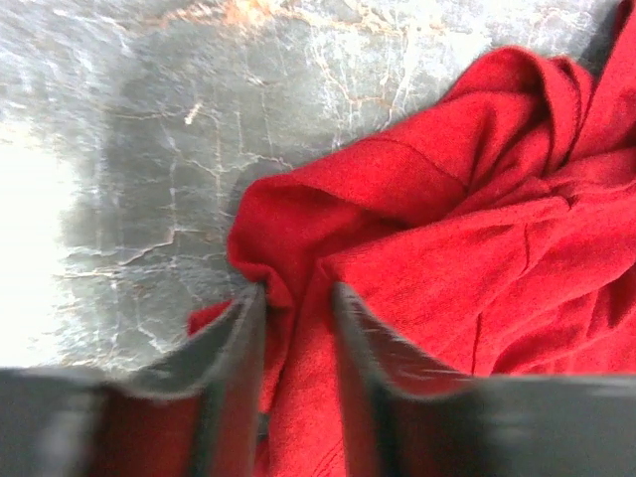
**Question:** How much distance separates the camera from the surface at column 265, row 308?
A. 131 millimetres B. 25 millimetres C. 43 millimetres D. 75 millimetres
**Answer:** A

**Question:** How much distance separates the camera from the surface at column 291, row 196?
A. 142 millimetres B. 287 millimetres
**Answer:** A

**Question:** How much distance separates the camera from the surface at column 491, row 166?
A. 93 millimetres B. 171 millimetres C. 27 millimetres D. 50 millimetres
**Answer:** B

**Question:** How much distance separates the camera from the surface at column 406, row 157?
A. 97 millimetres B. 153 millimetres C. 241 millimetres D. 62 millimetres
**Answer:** B

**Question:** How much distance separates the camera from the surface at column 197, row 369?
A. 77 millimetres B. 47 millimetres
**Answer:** A

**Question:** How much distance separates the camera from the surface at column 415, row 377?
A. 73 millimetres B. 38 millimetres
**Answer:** A

